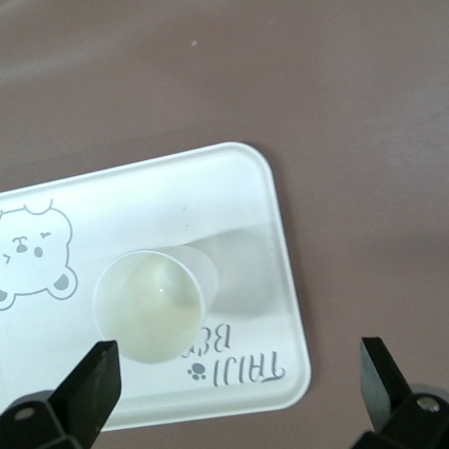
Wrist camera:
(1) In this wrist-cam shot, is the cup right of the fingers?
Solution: No.
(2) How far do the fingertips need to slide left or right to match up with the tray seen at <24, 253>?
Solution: 20.5 cm left.
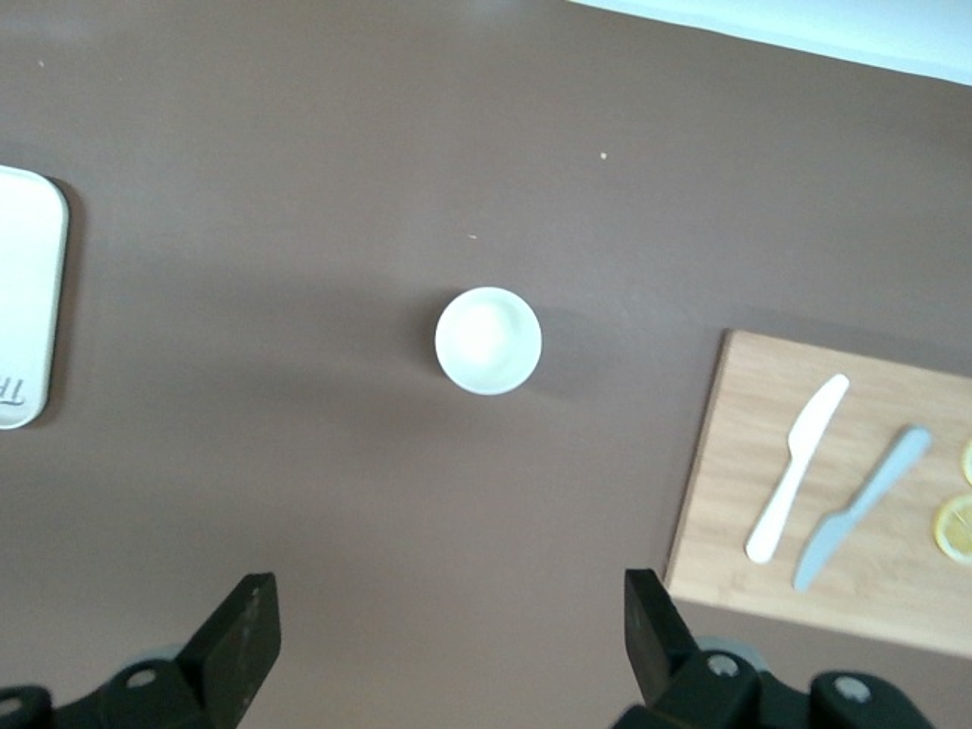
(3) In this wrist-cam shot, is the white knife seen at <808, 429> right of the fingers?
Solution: Yes.
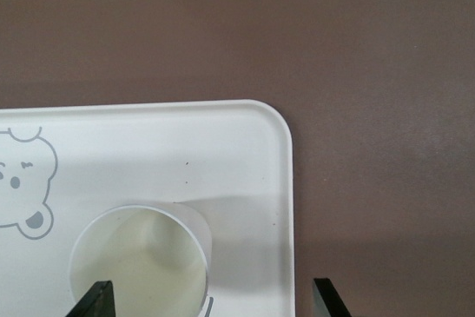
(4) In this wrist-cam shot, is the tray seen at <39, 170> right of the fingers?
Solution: No.
